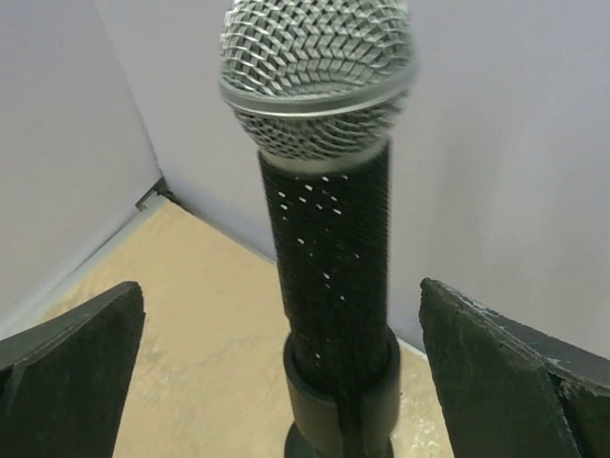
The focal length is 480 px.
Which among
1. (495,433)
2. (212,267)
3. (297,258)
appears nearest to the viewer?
(495,433)

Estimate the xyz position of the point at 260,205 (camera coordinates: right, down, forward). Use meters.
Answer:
(-0.056, -0.028, 0.593)

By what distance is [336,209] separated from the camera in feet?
0.434

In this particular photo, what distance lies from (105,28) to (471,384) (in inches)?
22.02

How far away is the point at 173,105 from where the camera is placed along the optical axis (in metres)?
0.556

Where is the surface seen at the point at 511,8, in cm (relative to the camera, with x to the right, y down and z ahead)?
(10.9, -11.7, 25.6)

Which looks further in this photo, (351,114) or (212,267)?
(212,267)

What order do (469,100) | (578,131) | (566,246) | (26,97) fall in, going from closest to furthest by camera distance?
1. (578,131)
2. (469,100)
3. (566,246)
4. (26,97)

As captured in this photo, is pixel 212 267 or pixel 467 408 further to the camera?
pixel 212 267

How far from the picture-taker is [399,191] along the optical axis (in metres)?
0.415

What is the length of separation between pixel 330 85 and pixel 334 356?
0.099 meters

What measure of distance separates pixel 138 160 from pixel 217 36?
303mm

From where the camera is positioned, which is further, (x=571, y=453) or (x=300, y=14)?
(x=300, y=14)

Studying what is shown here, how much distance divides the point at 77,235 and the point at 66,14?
0.927 feet

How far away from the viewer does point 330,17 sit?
0.104 metres

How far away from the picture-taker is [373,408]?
187 mm

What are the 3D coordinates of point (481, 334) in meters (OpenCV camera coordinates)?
(0.038, 0.023, 0.104)

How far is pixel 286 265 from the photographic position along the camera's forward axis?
15.4 centimetres

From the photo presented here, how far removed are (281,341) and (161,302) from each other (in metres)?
0.164

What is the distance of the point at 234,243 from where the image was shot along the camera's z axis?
2.124 feet

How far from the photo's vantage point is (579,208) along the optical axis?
0.316m

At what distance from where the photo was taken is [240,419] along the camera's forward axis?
509 millimetres

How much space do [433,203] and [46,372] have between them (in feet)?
1.165
